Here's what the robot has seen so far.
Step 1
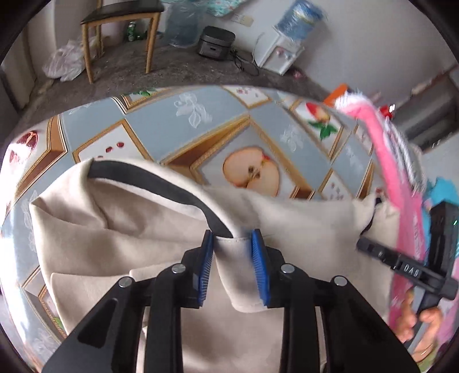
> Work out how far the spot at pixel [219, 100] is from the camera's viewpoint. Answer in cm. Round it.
20
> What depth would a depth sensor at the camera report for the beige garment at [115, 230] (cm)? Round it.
11
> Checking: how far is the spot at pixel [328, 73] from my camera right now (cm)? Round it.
128
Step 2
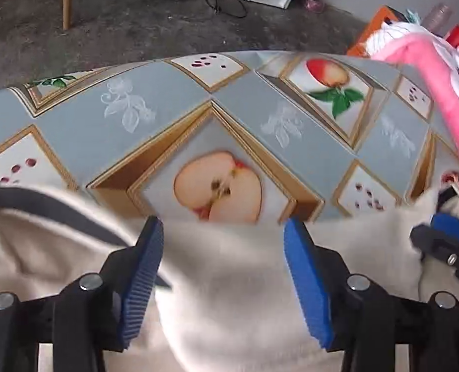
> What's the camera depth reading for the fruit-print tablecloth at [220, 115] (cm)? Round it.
25
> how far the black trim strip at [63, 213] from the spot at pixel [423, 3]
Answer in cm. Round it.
235
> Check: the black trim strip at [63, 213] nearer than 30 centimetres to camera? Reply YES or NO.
YES.
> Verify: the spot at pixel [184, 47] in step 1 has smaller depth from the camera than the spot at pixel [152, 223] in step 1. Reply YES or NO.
NO.
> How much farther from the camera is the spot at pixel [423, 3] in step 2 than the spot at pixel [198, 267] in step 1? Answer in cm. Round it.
144
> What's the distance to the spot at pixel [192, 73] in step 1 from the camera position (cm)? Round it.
84
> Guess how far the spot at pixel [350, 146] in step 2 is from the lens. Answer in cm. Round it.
29
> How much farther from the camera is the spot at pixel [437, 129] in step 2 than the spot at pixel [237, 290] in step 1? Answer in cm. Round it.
23
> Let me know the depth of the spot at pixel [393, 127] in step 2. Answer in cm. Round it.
31
